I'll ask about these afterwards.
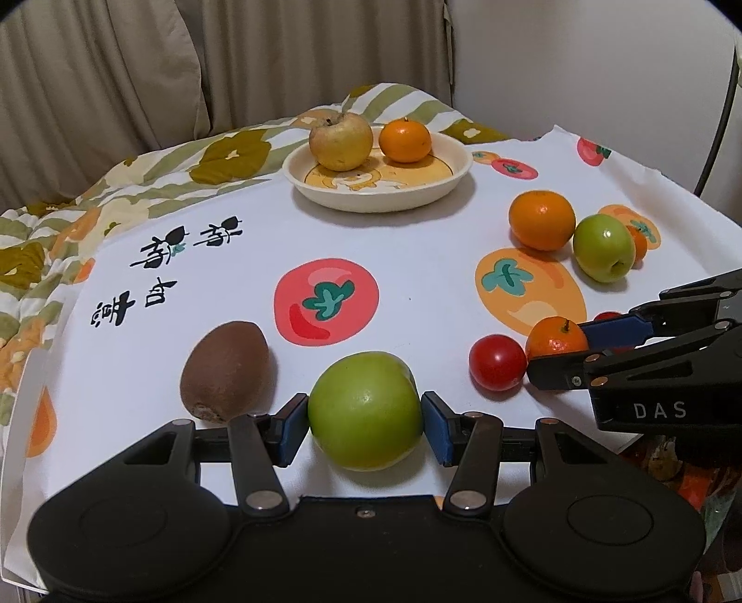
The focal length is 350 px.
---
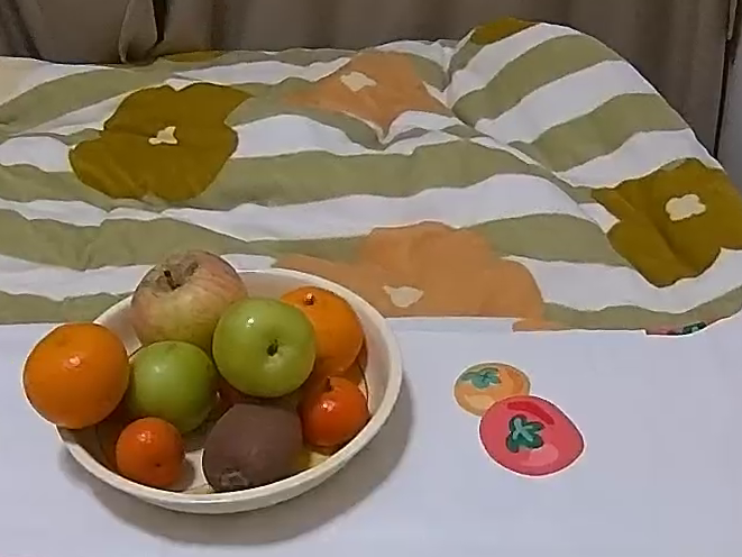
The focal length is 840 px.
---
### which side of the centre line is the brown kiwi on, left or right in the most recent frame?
left

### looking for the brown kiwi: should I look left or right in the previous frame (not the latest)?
left

